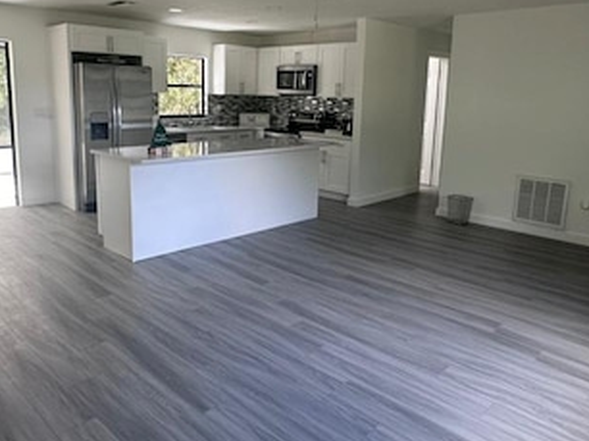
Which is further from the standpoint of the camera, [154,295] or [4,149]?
[4,149]

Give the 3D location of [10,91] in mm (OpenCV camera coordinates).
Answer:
(-3568, -1632, 5715)

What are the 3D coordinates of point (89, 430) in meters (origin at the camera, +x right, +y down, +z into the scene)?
(-0.94, 0.94, 2.24)

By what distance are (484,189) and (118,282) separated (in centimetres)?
437

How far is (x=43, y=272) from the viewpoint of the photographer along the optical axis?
3981mm

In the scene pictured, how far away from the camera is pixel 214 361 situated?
283 centimetres

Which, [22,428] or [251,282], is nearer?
[22,428]

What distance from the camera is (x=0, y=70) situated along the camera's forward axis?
5.72 metres

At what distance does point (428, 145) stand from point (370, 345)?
19.0ft

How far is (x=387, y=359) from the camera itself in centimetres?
294

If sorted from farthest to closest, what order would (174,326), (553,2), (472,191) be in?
(472,191) → (553,2) → (174,326)

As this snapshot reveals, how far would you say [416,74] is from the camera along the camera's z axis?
23.4ft

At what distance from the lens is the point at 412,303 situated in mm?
3713

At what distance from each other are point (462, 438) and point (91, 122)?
17.4ft

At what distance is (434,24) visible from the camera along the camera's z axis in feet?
21.6

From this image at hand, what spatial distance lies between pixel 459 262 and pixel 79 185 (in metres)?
4.59

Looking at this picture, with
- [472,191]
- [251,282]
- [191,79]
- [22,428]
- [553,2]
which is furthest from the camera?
[191,79]

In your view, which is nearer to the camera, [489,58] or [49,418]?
[49,418]

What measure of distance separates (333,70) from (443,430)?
5444 mm

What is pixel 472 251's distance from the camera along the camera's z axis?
4982mm

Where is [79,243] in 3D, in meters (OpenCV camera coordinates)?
(-2.17, 0.21, 4.76)

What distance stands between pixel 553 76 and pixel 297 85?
347 cm

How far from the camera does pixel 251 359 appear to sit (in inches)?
113
